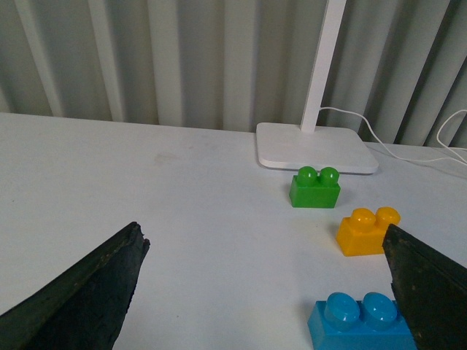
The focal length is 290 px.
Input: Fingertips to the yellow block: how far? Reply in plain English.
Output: I estimate 27.6 centimetres.
